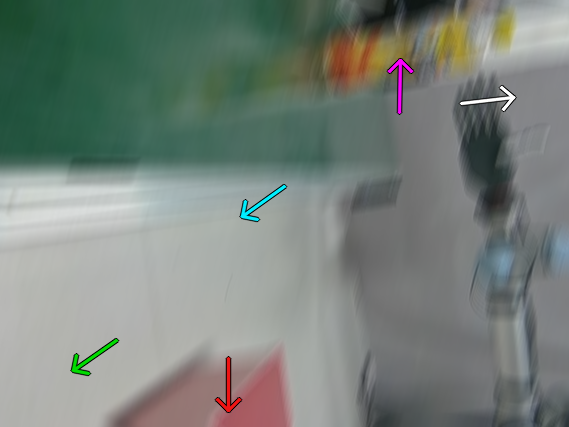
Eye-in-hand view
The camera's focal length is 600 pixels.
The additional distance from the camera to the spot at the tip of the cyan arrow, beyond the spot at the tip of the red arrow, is 20.0 centimetres.
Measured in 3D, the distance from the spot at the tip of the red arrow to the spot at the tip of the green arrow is 26.7 centimetres.
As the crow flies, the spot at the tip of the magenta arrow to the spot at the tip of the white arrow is 105.2 centimetres.
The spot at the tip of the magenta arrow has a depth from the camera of 70.7 centimetres.
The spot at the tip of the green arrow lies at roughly 52.4 centimetres from the camera.
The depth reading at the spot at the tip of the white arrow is 162.4 centimetres.
